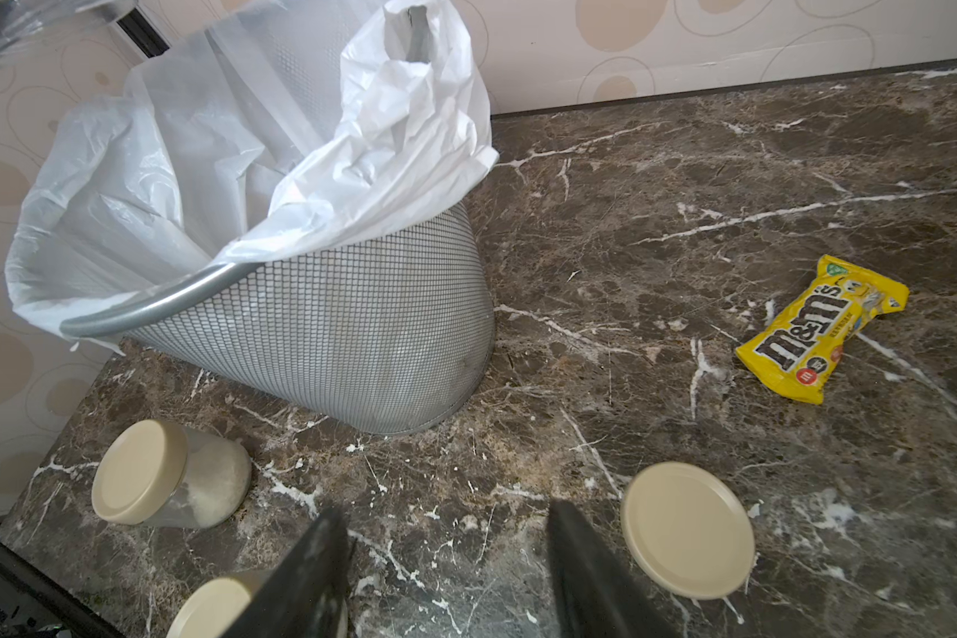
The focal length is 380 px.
(1) Left or right of the claw is the beige lid at (218,602)?
Solution: From what I can see, left.
(2) After going 4 in forward, am I still short of the jar at (173,473)? Write 1 for yes and 0 for no.
Solution: 1
(3) how far left-right is the jar at (173,473) relative to the hand
Give it in inches.
Solution: Around 9.7 in to the left.
